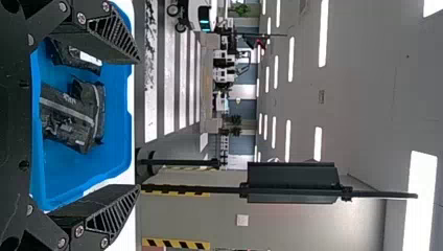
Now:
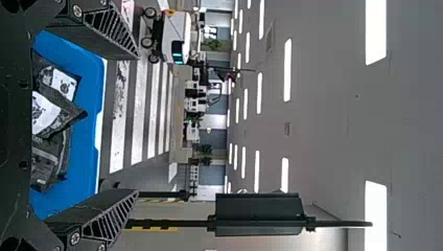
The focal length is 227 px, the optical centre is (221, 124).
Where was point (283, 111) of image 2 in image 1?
[317, 78]
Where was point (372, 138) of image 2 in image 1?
[423, 104]
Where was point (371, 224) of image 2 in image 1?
[415, 196]
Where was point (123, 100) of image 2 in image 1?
[153, 72]
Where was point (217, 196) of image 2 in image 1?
[249, 164]
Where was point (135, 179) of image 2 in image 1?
[169, 148]
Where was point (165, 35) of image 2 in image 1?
[191, 1]
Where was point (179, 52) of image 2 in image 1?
[206, 19]
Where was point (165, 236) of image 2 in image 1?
[199, 201]
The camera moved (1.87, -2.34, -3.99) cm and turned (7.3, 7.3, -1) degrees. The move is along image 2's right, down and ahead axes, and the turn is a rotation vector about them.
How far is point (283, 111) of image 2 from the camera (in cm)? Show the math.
Match in image 1: (317, 78)
Lens distortion: small
Corrected for the turn = (317, 78) rotated by (-7.3, -7.3, 1) degrees = (284, 110)
Shift in x = 284 - 283 = 1 px, too small to triangulate
Depth by eye ≈ 489.5 cm
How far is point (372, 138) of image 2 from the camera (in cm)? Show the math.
Match in image 1: (423, 104)
Lens distortion: small
Corrected for the turn = (423, 104) rotated by (-7.3, -7.3, 1) degrees = (376, 136)
Shift in x = 376 - 372 = 4 px, too small to triangulate
Depth by eye ≈ 224.3 cm
